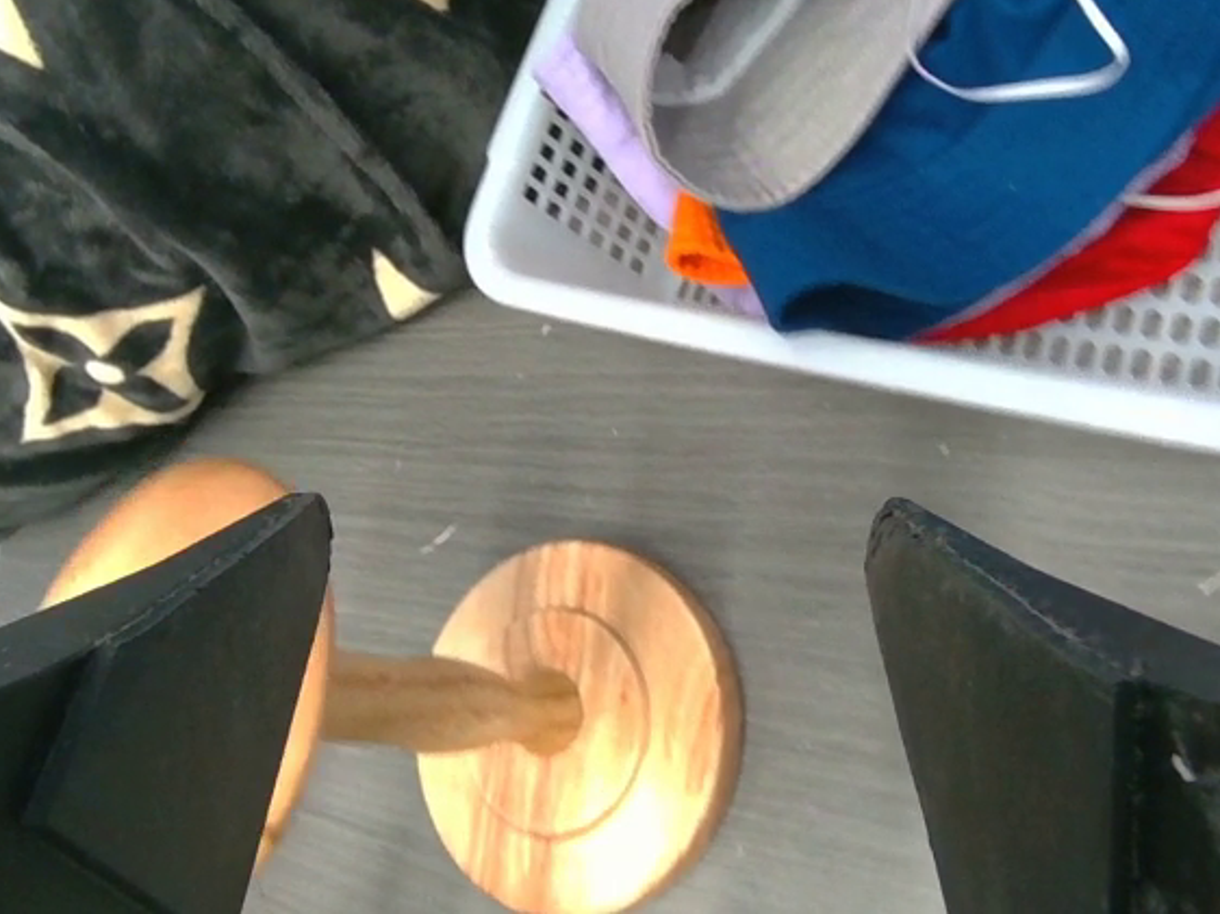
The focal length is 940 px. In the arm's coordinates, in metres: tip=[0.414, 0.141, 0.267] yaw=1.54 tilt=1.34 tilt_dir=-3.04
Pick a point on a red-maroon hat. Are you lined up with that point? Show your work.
Red-maroon hat: pixel (1177, 242)
Where the gripper would land if lowered vertically: (931, 697)
Error right in the picture ≈ 0.113 m
Error up in the picture ≈ 0.145 m
Picture right, in the arm's axes = (cos(yaw), sin(yaw)) = (cos(1.54), sin(1.54)) = (0.031, 1.000)
Picture up, in the arm's axes = (-sin(yaw), cos(yaw)) = (-1.000, 0.031)
Move = error right × picture right + error up × picture up = 0.113 × (0.031, 1.000) + 0.145 × (-1.000, 0.031) = (-0.141, 0.117) m
Target = tip + move = (0.414, 0.141) + (-0.141, 0.117) = (0.273, 0.258) m
Length of the move = √((-0.141)² + 0.117²) = 0.183 m
Lined up (within 0.02 m)? 0.183 ≥ 0.02, so no
